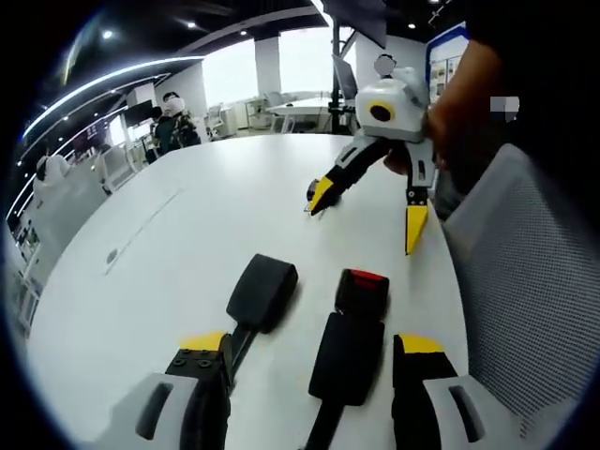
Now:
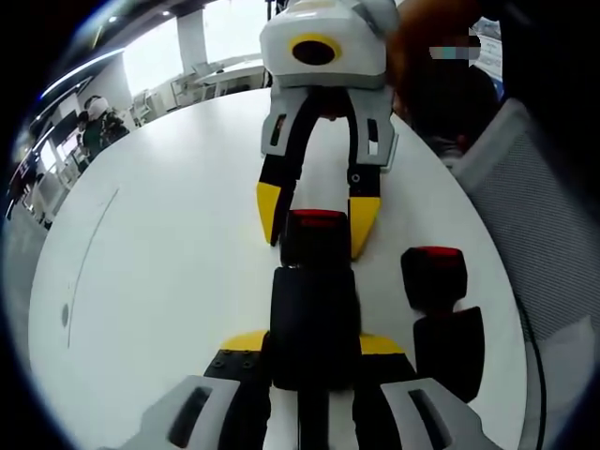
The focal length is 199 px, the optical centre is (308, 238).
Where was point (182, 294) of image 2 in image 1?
[210, 258]
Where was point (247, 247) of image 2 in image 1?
[259, 243]
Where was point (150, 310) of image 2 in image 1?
[186, 262]
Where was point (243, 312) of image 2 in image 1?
[240, 276]
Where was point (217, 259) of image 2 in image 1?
[239, 245]
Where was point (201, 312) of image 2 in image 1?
[217, 270]
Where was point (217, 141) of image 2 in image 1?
[268, 172]
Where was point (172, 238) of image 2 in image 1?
[217, 227]
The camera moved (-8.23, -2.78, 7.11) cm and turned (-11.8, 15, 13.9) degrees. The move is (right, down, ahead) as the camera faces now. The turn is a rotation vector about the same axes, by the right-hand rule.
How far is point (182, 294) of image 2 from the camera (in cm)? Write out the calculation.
Match in image 1: (210, 258)
Lens distortion: too large to triangulate
Depth by eye: about 13.8 cm
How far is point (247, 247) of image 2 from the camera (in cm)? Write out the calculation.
Match in image 1: (259, 243)
Lens distortion: small
Without the rotation = (259, 243) rotated by (11.8, -15, -13.9) degrees = (196, 220)
Disparity in x = 196 - 247 = -51 px
Pixels from centre = 196 - 308 = -112 px
Depth = (focal length * move right - pixels from centre * move ahead) / disparity = (199 * (-8.23) - (-112) * 7.11) / (-51) = (-1637.77 - (-796.32)) / (-51) = -841.45 / (-51) = 16.5 cm
